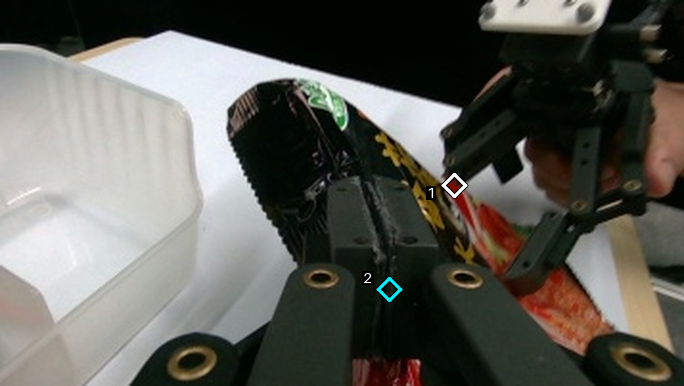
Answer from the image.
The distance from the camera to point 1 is 237 mm.
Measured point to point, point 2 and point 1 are 167 mm apart.
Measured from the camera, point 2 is 81 mm away.
